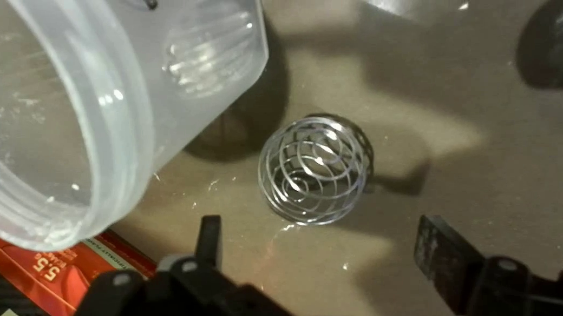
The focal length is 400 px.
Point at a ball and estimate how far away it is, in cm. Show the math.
Pixel: (313, 170)
Edge pixels: (292, 122), (342, 217)
Size in the image = √((342 − 292)² + (217 − 122)²) = 107 px
True size ≈ 6.3 cm
Distance from the camera = focal length × true size ÷ size in the image = 400 × 6.3 ÷ 107 = 23.6 cm
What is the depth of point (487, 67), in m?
0.166
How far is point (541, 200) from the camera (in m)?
0.183
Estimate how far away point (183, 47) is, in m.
0.130
